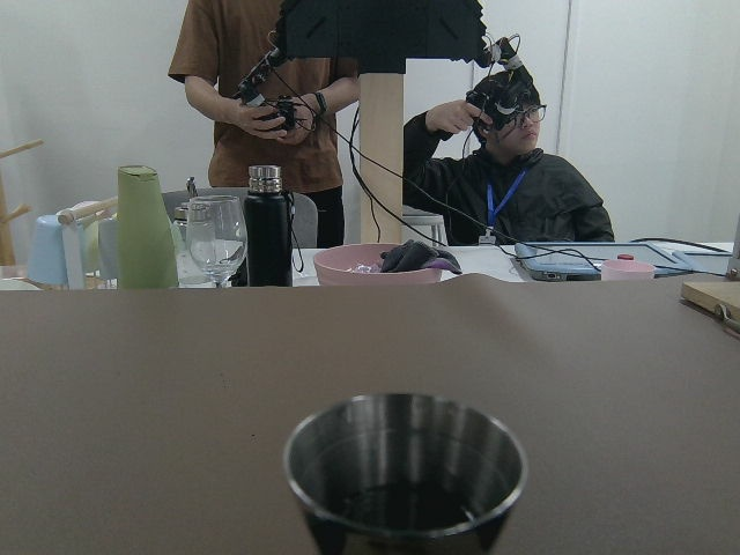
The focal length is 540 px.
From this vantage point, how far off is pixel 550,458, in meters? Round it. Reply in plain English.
Pixel 550,458 sits 0.30 m from the camera.

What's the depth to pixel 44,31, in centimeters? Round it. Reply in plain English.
Looking through the camera, pixel 44,31 is about 223 cm away.

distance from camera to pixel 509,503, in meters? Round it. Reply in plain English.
Seen from the camera, pixel 509,503 lies at a depth of 0.10 m.

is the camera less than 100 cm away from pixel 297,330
Yes

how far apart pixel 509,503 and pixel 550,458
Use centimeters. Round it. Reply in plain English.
From pixel 509,503 to pixel 550,458 it is 23 cm.

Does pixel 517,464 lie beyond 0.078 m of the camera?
Yes

